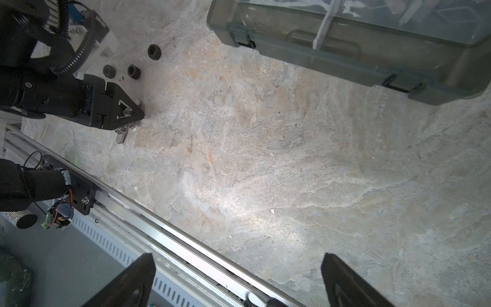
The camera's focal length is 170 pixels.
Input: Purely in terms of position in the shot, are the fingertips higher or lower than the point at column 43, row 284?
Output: higher
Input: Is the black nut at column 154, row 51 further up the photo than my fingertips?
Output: yes
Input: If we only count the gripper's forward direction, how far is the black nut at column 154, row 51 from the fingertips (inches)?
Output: 12.4 in
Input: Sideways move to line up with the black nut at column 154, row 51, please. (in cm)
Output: left: 15.0 cm
